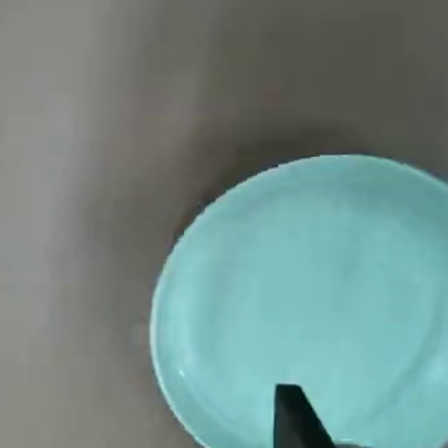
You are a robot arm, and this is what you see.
the blue plate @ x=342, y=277 axial distance ahead of gripper: 15.0 cm
side offset from the fingertips to the blue plate: right: 11.8 cm
